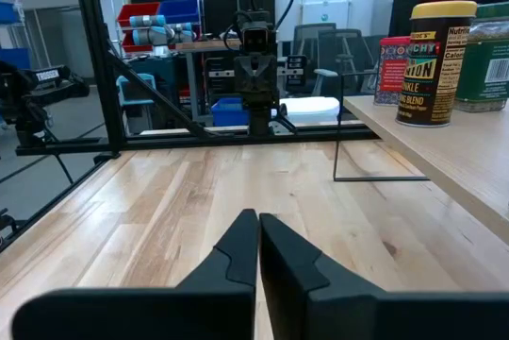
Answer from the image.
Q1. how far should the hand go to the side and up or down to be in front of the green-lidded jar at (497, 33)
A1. 10.2 in right and 3.1 in up

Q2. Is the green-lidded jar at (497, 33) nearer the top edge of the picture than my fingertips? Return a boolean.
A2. True

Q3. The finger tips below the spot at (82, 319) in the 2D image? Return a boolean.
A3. False

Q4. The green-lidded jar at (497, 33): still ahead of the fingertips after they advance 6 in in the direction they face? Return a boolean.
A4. True

